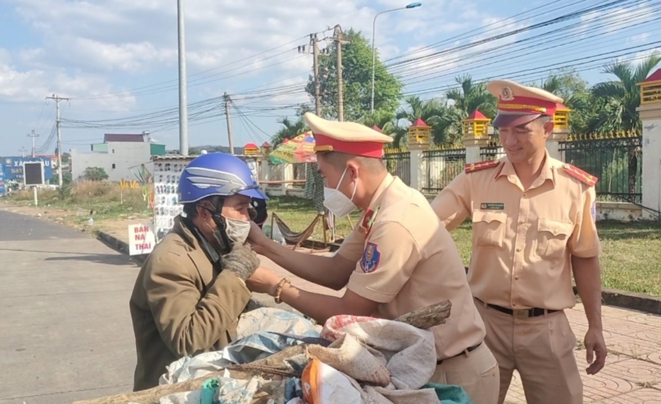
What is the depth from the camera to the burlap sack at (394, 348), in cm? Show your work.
Edges: (321, 332), (435, 369)
Real size parallel to the image plane ≈ 32.4 cm
Apparent size = √((435 − 321)² + (369 − 332)²) = 120 px
Focal length ≈ 640 px
Depth = focal length × real size ÷ apparent size = 640 × 32.4 ÷ 120 = 172.8 cm
